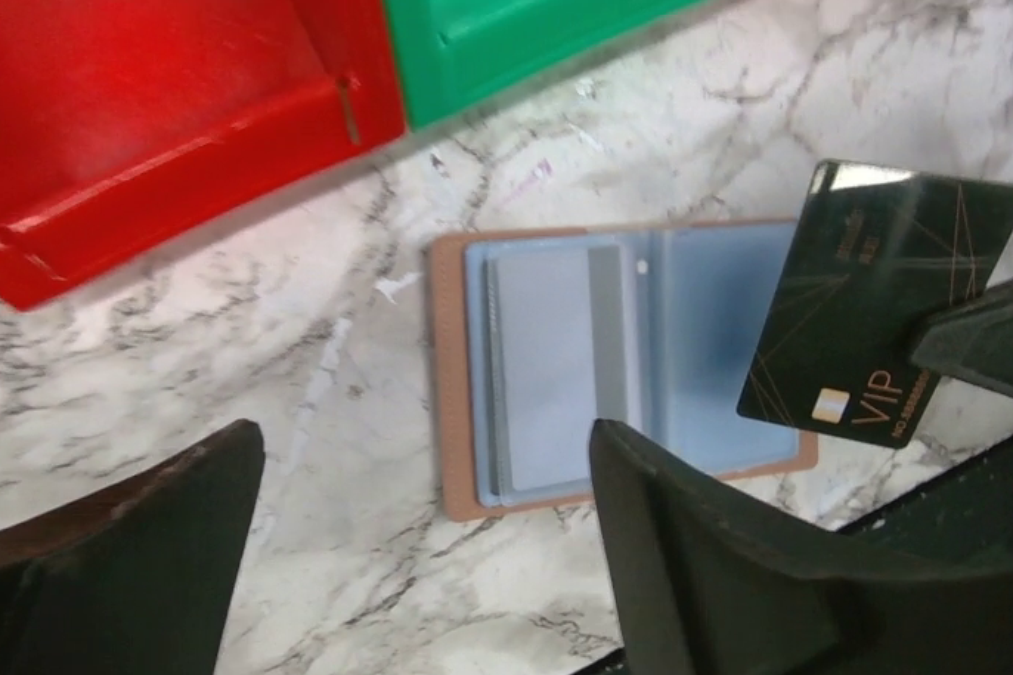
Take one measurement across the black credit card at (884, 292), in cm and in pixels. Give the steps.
Physical size ≈ 8.2 cm
Edge pixels: (837, 434), (925, 173)
Size in the image = √((925 - 837)² + (434 - 173)²) = 275 px
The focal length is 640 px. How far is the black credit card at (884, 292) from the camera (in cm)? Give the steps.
Depth = focal length · physical size / size in the image = 640 · 8.2 / 275 = 19.1 cm
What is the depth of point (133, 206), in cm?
16.6
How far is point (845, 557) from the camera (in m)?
0.069
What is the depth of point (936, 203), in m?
0.176
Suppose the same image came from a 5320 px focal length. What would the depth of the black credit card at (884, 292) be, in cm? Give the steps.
Depth = focal length · physical size / size in the image = 5320 · 8.2 / 275 = 158.6 cm
